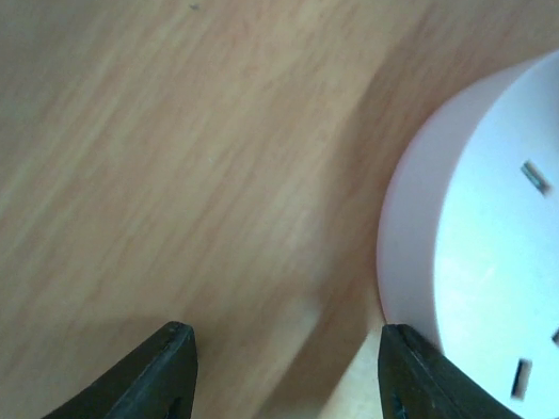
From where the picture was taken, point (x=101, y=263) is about 9.5cm away.
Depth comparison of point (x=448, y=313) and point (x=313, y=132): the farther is point (x=313, y=132).
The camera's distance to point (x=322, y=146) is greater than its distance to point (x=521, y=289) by 2.1cm.
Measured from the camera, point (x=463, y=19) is 10.8cm away.
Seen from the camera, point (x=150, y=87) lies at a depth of 9.5cm.
